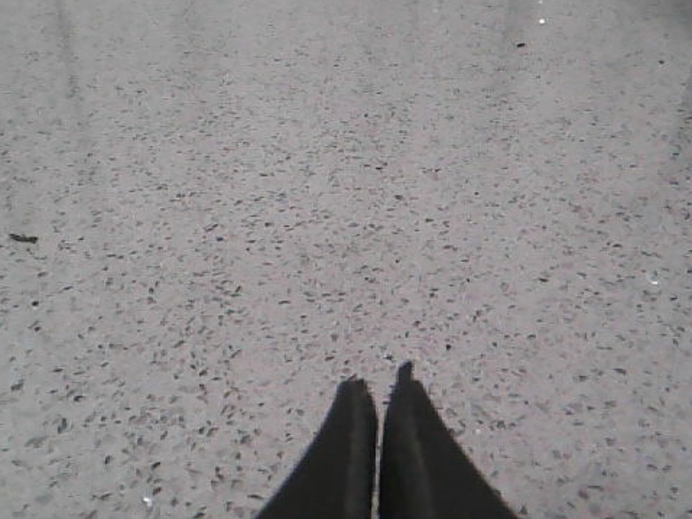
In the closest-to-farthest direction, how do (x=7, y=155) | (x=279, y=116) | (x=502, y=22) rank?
(x=7, y=155) < (x=279, y=116) < (x=502, y=22)

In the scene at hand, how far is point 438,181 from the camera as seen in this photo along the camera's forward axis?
0.263m

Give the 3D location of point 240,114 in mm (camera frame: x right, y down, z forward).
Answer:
(-46, -63, 311)

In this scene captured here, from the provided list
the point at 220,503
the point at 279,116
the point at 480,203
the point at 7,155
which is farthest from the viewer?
the point at 279,116

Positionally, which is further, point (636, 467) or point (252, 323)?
point (252, 323)

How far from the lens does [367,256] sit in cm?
22.6

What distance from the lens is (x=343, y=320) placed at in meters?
0.203

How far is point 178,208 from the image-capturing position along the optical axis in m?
0.251

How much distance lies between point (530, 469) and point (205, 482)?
0.073 meters

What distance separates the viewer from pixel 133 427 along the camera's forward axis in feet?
0.572

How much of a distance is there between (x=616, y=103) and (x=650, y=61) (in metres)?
0.060

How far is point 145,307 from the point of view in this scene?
209mm

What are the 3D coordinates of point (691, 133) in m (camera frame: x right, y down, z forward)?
(0.145, -0.053, 0.293)

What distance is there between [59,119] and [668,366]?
0.836 ft

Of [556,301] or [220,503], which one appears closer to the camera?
[220,503]

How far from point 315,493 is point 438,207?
179 mm

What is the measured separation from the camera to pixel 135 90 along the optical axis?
0.333 meters

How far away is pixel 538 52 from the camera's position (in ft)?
1.214

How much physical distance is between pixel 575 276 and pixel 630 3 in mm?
296

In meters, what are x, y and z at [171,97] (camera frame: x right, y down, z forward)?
(-0.079, -0.073, 0.325)

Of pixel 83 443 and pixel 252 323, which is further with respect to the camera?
pixel 252 323

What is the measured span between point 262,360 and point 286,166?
103 mm

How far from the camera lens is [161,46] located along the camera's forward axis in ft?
1.239
